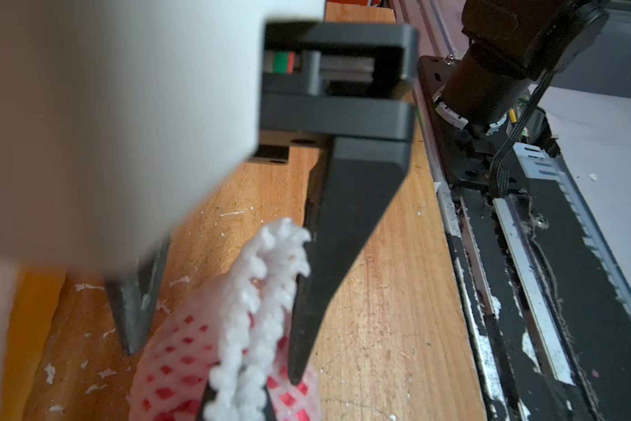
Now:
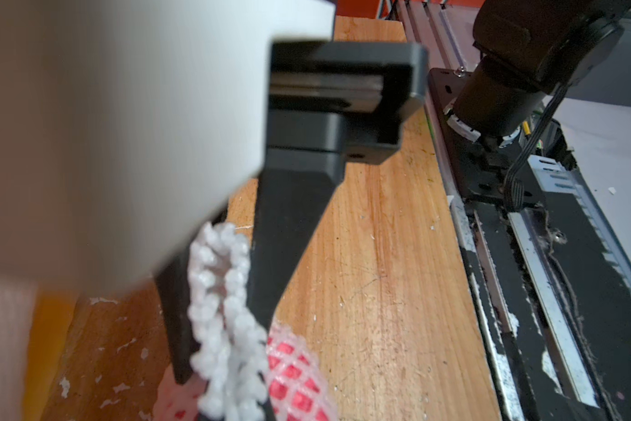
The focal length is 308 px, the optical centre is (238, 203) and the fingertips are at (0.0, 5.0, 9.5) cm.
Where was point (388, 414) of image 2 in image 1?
[373, 394]
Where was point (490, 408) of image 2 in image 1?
[472, 387]
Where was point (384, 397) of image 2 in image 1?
[369, 379]
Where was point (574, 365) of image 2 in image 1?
[553, 345]
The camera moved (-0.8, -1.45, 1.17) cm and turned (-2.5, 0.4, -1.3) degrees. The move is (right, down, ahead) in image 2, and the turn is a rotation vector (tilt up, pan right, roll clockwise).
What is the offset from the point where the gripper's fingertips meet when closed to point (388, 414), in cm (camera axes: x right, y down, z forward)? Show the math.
In image 1: (373, 394)
Lens distortion: small
Corrected for the turn = (373, 394) rotated by (2.5, -0.4, 1.3) degrees = (363, 378)
Shift in y = 378 - 414 = -36 px
Pixels from centre = 378 - 203 = 175 px
Depth = (focal length * move down - pixels from centre * move ahead) / shift = (308 * (-1.45) - 175 * 1.17) / (-36) = (-446.6 - 204.75) / (-36) = -651.35 / (-36) = 18.1 cm
Right of the camera: about 8.8 cm
Down from the camera: about 11.6 cm
From the fingertips = (right, down, depth) - fingertips = (8.8, 11.6, 18.1) - (0.0, 5.0, 9.5) = (8.8, 6.6, 8.6) cm
Is that point where the fingertips would close? no
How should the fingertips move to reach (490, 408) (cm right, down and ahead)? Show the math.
In image 1: (472, 387)
Lens distortion: small
Corrected for the turn = (472, 387) rotated by (2.5, -0.4, 1.3) degrees = (459, 373)
Shift in y = 373 - 408 = -35 px
Pixels from centre = 373 - 203 = 170 px
Depth = (focal length * move down - pixels from centre * move ahead) / shift = (308 * (-1.45) - 170 * 1.17) / (-35) = (-446.6 - 198.9) / (-35) = -645.5 / (-35) = 18.4 cm
Right of the camera: about 15.1 cm
Down from the camera: about 11.5 cm
From the fingertips = (right, down, depth) - fingertips = (15.1, 11.5, 18.4) - (0.0, 5.0, 9.5) = (15.1, 6.5, 8.9) cm
Is that point where the fingertips would close? no
